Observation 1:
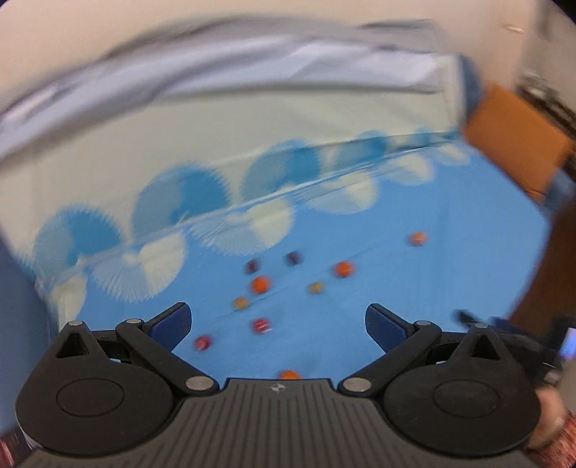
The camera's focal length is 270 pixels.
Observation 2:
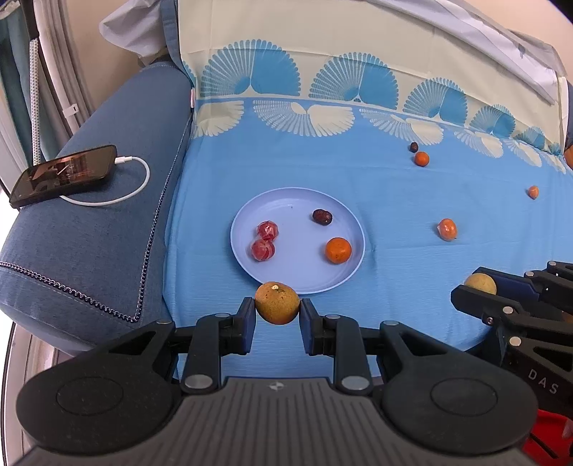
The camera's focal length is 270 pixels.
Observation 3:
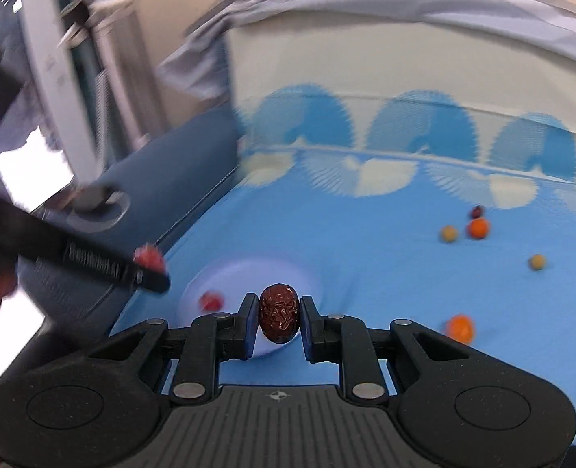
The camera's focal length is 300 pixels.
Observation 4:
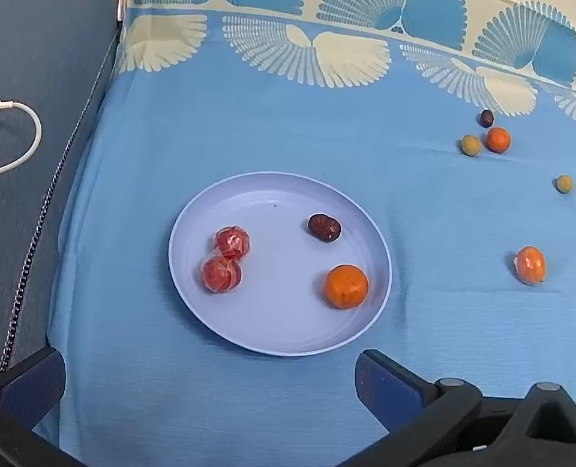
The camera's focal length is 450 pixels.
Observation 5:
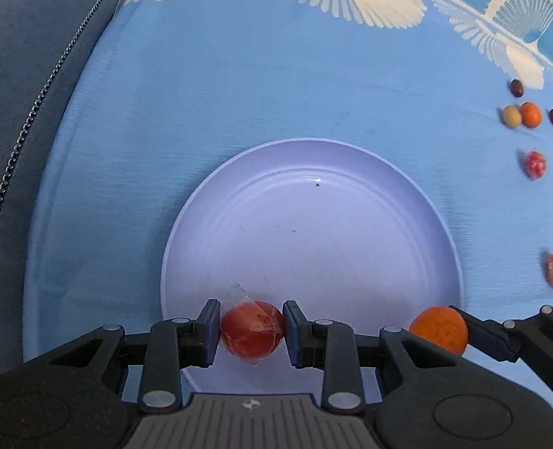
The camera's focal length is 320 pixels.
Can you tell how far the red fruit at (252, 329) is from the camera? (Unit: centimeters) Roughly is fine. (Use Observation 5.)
13cm
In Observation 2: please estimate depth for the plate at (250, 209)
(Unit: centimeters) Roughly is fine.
42cm
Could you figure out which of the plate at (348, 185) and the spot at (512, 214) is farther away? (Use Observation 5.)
the spot at (512, 214)
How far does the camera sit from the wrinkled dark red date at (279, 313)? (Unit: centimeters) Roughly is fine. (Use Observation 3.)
13cm
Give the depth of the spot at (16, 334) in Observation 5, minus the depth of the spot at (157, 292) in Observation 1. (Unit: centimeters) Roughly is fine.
-43cm
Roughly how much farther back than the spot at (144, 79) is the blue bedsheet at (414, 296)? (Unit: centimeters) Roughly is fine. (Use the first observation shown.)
17cm
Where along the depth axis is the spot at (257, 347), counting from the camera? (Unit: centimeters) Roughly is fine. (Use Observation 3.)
36cm
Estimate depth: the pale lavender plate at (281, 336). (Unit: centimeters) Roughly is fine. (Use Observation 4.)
36cm
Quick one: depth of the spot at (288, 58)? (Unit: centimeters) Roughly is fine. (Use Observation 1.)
53cm
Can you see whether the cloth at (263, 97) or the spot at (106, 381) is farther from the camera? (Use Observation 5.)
the cloth at (263, 97)
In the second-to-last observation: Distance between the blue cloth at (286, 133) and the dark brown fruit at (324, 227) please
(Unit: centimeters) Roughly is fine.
16cm
